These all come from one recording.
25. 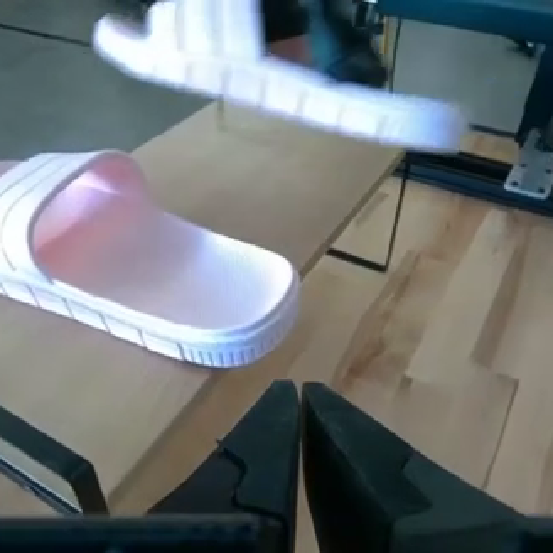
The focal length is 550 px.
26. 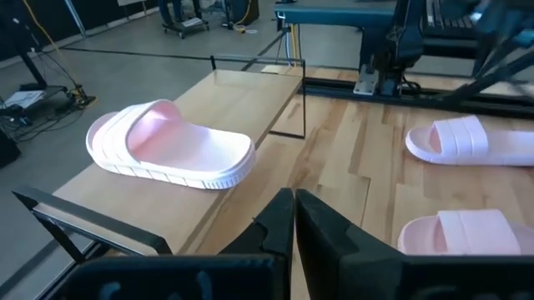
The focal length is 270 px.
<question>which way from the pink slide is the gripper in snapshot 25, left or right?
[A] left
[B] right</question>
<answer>B</answer>
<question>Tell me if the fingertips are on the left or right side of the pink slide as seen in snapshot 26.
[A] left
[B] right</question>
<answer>B</answer>
